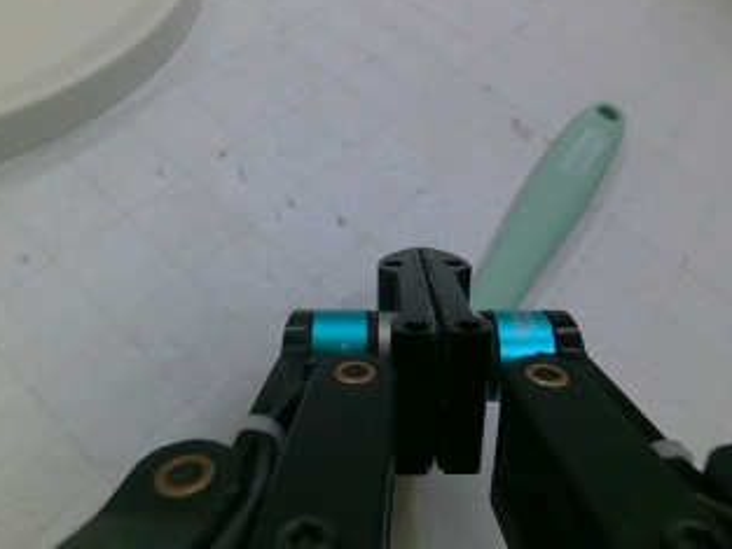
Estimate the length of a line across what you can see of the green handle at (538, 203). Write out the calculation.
Real size ≈ 1.7 cm
Edges: (521, 191), (571, 225)
Apparent size = sqrt((571 - 521)^2 + (225 - 191)^2) = 60 px
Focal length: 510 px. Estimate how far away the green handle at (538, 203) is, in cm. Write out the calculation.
Distance from the camera = focal length * real size / apparent size = 510 * 1.7 / 60 = 14.4 cm
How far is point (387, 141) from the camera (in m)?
0.155
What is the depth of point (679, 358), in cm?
13.0
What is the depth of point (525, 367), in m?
0.072
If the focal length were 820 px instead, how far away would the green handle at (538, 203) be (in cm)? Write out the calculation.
Distance from the camera = focal length * real size / apparent size = 820 * 1.7 / 60 = 23.2 cm
